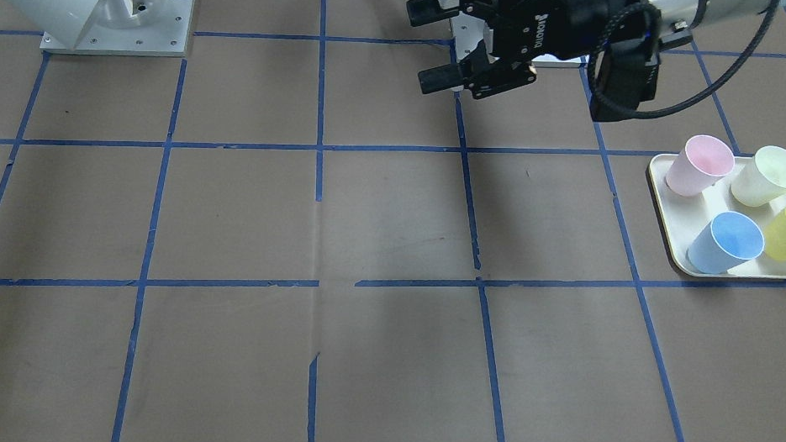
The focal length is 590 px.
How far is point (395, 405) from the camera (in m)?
0.771
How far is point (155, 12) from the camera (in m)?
1.077
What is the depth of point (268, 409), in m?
0.766
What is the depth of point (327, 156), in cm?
95.9
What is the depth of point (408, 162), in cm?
96.3
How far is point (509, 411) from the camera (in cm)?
77.4
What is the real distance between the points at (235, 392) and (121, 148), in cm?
44.1
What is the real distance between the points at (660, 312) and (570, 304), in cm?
13.1
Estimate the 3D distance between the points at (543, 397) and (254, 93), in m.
0.667
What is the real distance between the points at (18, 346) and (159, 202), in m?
0.270
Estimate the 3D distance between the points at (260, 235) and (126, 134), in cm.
29.3
